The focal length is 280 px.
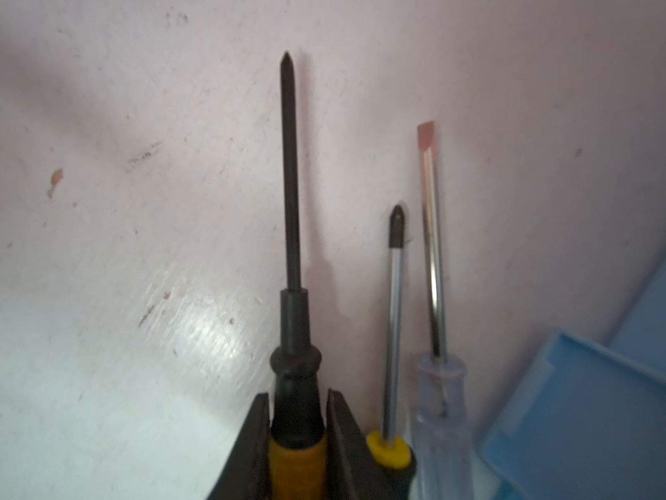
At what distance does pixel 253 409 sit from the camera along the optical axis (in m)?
0.077

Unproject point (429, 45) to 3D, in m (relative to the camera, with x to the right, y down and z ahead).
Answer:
(0.030, -0.061, 0.093)

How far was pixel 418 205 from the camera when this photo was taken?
9.8 cm

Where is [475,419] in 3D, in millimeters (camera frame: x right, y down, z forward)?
(49, 56, 107)

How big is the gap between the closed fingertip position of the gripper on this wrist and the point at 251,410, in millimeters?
21

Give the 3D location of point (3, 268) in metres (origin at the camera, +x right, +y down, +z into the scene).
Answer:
(-0.124, 0.007, 0.089)

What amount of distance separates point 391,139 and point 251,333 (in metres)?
0.079

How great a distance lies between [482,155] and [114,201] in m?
0.126

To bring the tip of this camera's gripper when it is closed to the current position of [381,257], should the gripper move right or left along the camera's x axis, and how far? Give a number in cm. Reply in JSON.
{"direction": "right", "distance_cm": 3.0}

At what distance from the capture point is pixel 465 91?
0.313 feet

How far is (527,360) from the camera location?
0.106 meters

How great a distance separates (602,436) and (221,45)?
153mm

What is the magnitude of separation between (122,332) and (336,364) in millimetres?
80

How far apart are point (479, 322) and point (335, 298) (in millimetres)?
50

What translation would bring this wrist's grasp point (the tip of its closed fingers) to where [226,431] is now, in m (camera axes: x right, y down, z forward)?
(-0.027, 0.014, 0.008)

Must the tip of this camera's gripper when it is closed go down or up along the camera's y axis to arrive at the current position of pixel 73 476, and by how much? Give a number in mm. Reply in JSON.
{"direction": "down", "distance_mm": 35}

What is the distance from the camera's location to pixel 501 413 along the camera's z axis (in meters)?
0.104

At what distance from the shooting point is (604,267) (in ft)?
0.341

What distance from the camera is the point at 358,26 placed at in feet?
0.298

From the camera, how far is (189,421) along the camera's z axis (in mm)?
100

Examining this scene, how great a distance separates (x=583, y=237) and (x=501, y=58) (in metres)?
0.060

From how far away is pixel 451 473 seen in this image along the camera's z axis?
0.313ft
